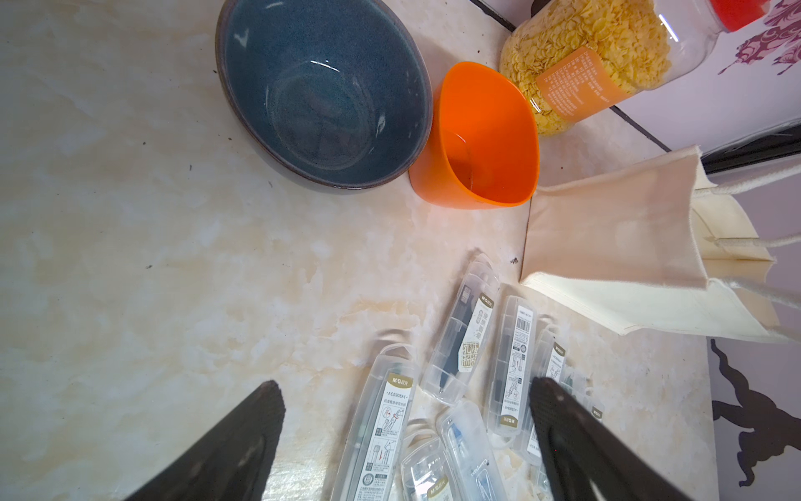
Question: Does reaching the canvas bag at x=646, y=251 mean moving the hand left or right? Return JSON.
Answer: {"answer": "right"}

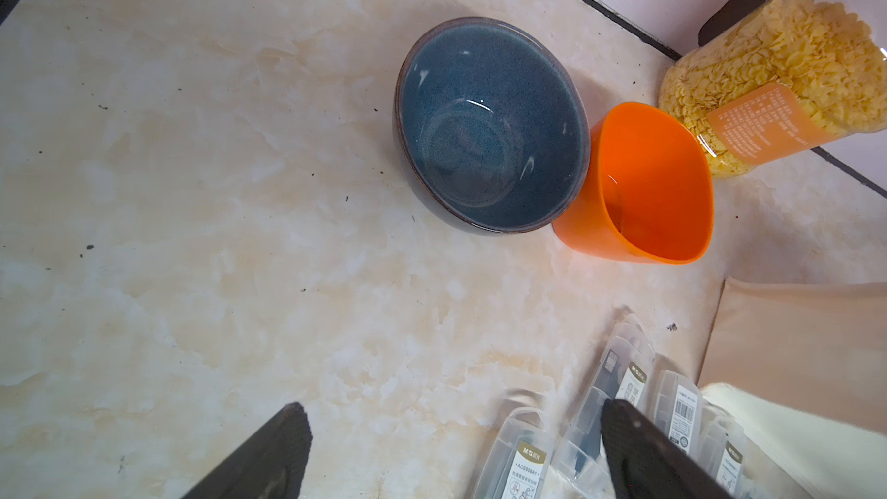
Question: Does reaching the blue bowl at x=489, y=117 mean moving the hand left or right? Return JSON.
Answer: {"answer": "right"}

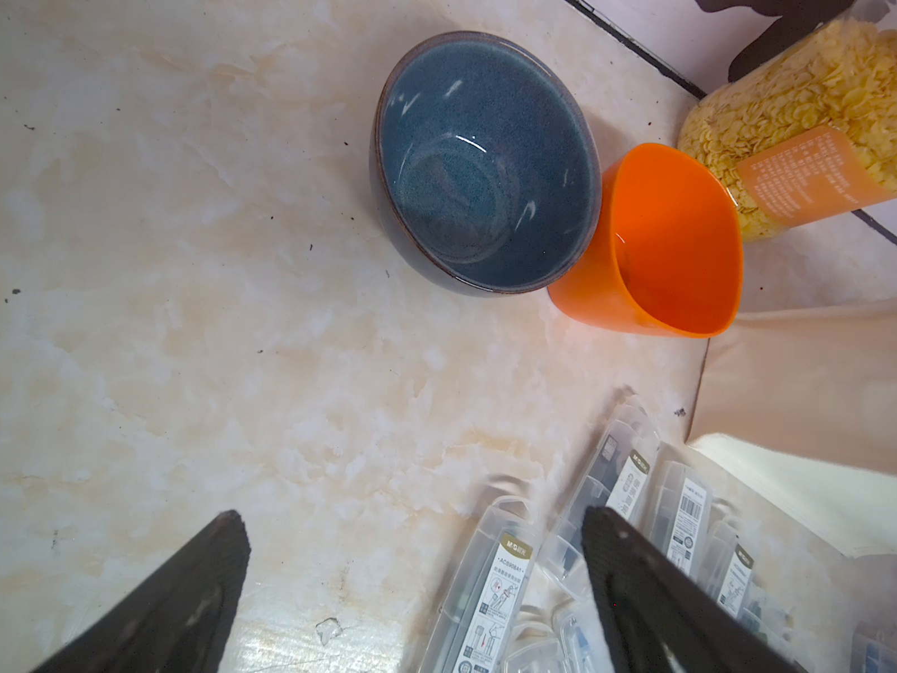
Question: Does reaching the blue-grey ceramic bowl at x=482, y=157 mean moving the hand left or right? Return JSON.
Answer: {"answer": "right"}

